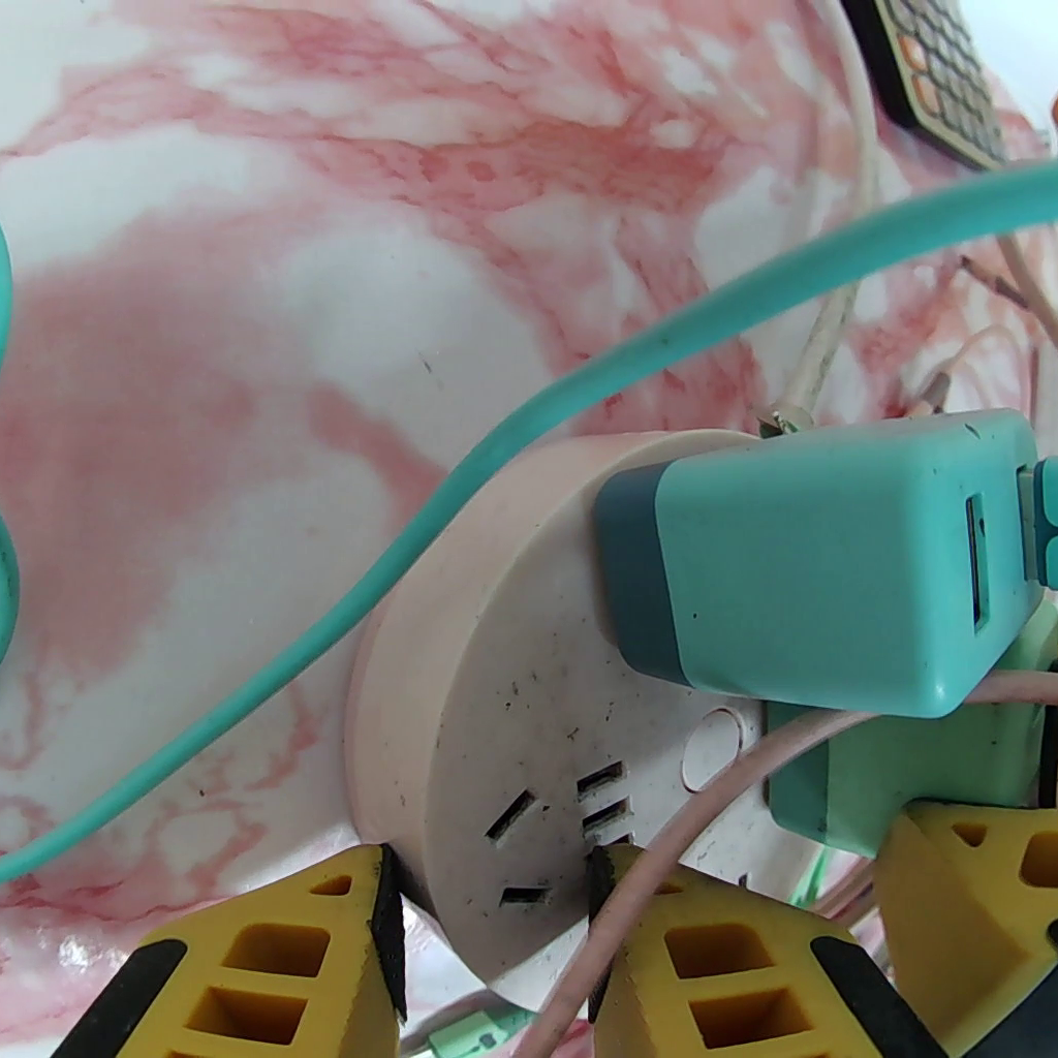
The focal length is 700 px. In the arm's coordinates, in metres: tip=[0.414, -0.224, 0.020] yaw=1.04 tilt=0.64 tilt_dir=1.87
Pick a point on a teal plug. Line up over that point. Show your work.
Teal plug: pixel (810, 558)
Going straight down, the gripper lands at: (454, 854)
Offset right in the image ≈ 0.017 m
Offset up in the image ≈ 0.045 m
Image right, in the arm's axes = (cos(yaw), sin(yaw)) = (cos(1.04), sin(1.04)) = (0.506, 0.862)
Image up, in the arm's axes = (-sin(yaw), cos(yaw)) = (-0.862, 0.506)
Move = offset right × image right + offset up × image up = 0.017 × (0.506, 0.862) + 0.045 × (-0.862, 0.506) = (-0.030, 0.037) m
New position = tip + move = (0.414, -0.224) + (-0.030, 0.037) = (0.384, -0.187) m
Length of the move = √((-0.030)² + 0.037²) = 0.048 m
Lined up already (within 0.02 m)? 0.048 ≥ 0.02, so no
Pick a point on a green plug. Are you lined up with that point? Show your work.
Green plug: pixel (893, 774)
Going straight down, the gripper lands at: (454, 854)
Offset right in the image ≈ 0.050 m
Offset up in the image ≈ 0.012 m
Image right, in the arm's axes = (cos(yaw), sin(yaw)) = (cos(1.04), sin(1.04)) = (0.506, 0.862)
Image up, in the arm's axes = (-sin(yaw), cos(yaw)) = (-0.862, 0.506)
Move = offset right × image right + offset up × image up = 0.050 × (0.506, 0.862) + 0.012 × (-0.862, 0.506) = (0.015, 0.049) m
New position = tip + move = (0.414, -0.224) + (0.015, 0.049) = (0.429, -0.175) m
Length of the move = √(0.015² + 0.049²) = 0.051 m
Lined up (within 0.02 m)? 0.051 ≥ 0.02, so no
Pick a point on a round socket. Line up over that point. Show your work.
Round socket: pixel (471, 713)
Going straight down, the gripper lands at: (454, 854)
Offset right in the image ≈ -0.004 m
Offset up in the image ≈ 0.026 m
Image right, in the arm's axes = (cos(yaw), sin(yaw)) = (cos(1.04), sin(1.04)) = (0.506, 0.862)
Image up, in the arm's axes = (-sin(yaw), cos(yaw)) = (-0.862, 0.506)
Move = offset right × image right + offset up × image up = -0.004 × (0.506, 0.862) + 0.026 × (-0.862, 0.506) = (-0.024, 0.010) m
New position = tip + move = (0.414, -0.224) + (-0.024, 0.010) = (0.390, -0.214) m
Length of the move = √((-0.024)² + 0.010²) = 0.026 m
Lined up already (within 0.02 m)? 0.026 ≥ 0.02, so no
